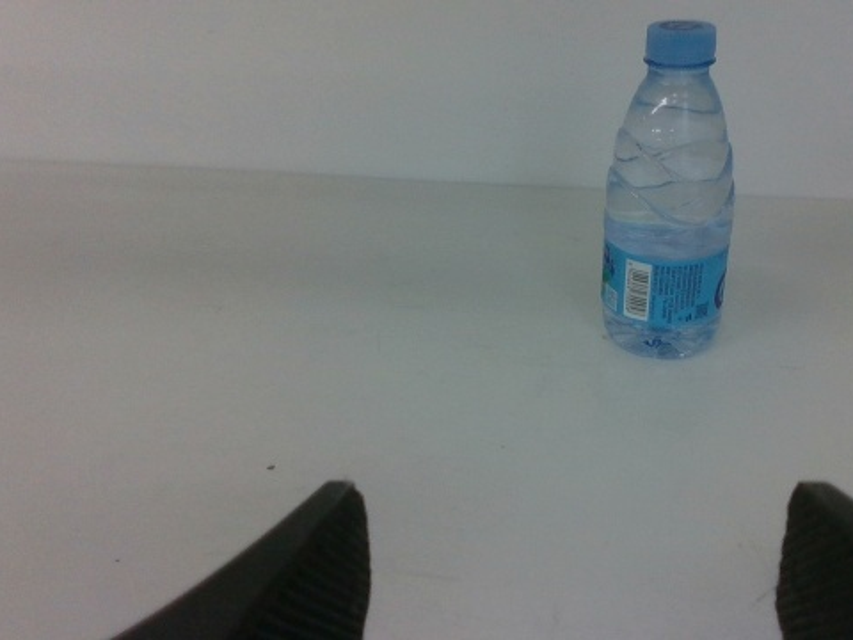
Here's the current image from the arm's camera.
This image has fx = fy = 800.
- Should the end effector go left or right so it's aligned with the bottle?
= right
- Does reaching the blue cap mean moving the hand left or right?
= right
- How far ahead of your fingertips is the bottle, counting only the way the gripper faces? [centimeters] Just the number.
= 27.5
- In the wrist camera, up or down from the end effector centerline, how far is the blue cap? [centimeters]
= 6.4 up
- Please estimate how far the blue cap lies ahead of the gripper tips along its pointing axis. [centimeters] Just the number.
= 26.8
